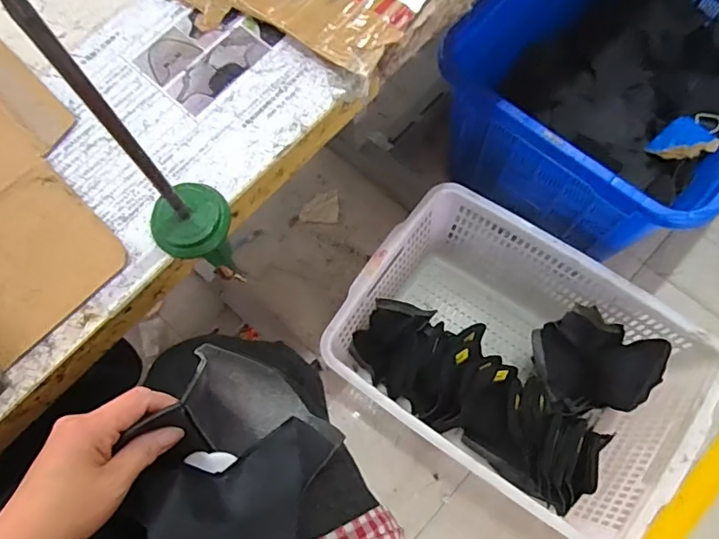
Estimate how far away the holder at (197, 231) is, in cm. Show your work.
Edge pixels: (156, 201), (244, 278)
Actual size ≈ 9.5 cm
Size in the image = √((244 − 156)² + (278 − 201)²) = 117 px
Focal length ≈ 530 px
Depth = focal length × actual size ÷ size in the image = 530 × 9.5 ÷ 117 = 43.0 cm
